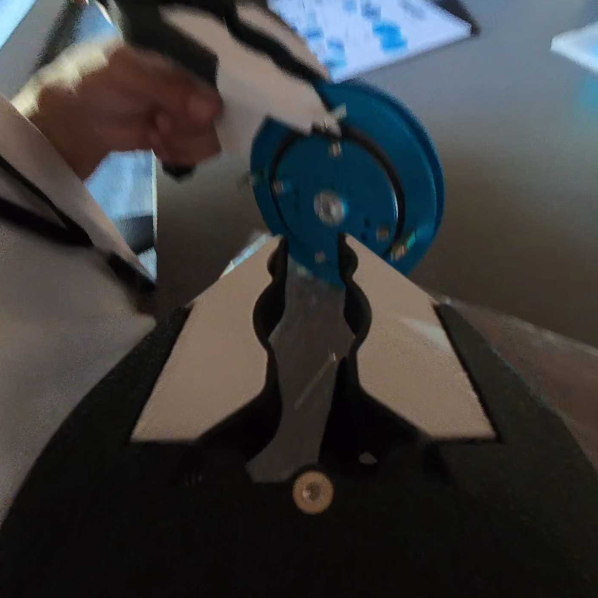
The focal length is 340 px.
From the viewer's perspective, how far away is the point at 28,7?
2670 millimetres

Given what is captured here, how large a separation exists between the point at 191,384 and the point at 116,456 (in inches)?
0.68

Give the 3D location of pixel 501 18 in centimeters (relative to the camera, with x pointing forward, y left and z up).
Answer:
(37.0, -24.2, 33.5)

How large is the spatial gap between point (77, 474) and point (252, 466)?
0.14 metres

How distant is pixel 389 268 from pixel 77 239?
7.95 inches

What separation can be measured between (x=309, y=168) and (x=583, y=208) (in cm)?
19.5

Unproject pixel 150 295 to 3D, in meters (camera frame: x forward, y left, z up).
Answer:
(0.278, 0.116, 0.005)

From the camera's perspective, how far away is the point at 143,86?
193mm

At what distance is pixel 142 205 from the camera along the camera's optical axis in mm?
1521

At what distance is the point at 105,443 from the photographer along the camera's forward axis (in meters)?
0.07

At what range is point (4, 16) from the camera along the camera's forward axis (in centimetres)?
254.9

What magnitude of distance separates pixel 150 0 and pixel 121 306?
178 mm

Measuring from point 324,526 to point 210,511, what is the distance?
16mm

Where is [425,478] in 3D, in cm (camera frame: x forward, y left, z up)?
(6.5, -2.4, -3.3)

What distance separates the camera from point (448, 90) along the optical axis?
320mm

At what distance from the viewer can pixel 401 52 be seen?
371mm

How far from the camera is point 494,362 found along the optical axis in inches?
3.02

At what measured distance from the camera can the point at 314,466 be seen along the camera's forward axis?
0.600ft
